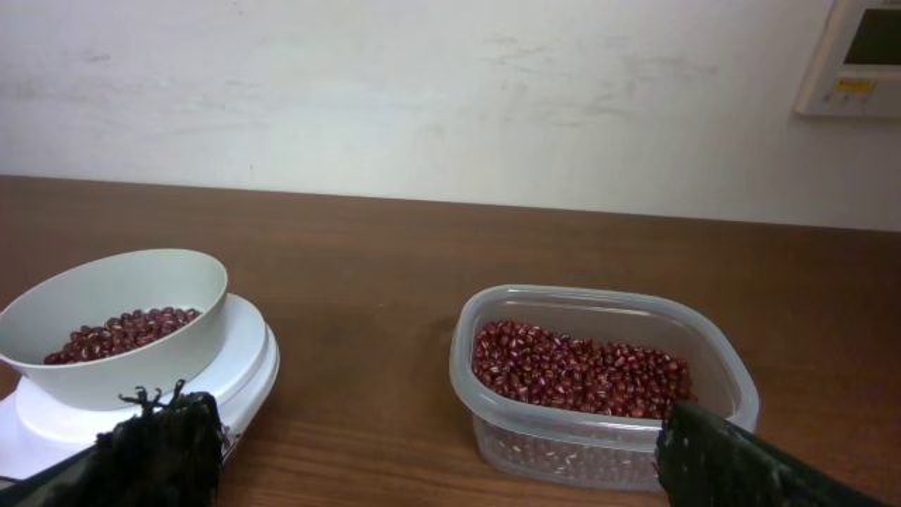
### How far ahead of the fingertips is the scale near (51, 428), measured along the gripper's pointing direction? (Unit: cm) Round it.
12 cm

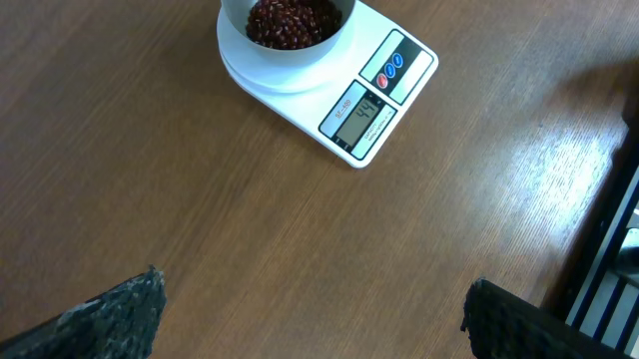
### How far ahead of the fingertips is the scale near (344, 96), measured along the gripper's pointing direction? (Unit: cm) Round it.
26 cm

